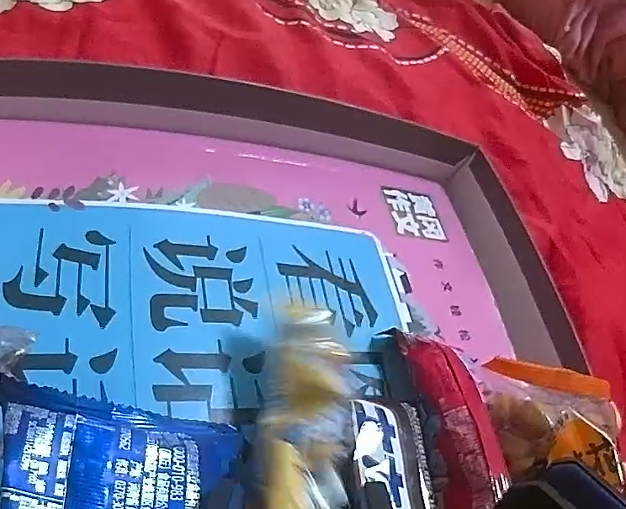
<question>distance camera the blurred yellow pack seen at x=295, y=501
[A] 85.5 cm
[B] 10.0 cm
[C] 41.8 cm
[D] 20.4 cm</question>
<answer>B</answer>
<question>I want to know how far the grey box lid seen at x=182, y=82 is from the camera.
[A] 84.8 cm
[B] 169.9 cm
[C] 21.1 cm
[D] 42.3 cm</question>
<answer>C</answer>
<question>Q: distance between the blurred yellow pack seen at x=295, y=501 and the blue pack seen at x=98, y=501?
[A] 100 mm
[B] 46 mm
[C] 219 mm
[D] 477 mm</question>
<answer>B</answer>
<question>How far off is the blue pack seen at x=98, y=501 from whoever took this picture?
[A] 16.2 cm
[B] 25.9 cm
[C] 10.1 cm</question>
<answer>C</answer>
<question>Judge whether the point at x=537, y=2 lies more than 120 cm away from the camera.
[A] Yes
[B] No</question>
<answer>B</answer>
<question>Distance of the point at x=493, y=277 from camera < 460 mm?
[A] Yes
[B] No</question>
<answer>A</answer>
